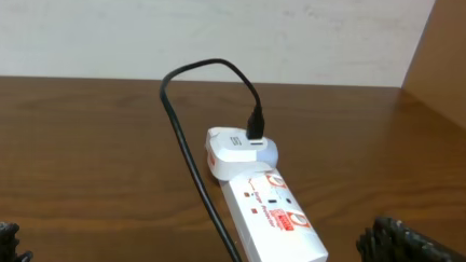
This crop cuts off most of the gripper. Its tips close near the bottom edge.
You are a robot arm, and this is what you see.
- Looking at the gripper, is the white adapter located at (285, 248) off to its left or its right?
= right
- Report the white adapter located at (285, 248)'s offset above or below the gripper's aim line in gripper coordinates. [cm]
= down 13.6
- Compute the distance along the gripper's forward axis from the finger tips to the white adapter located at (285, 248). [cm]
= 14.6
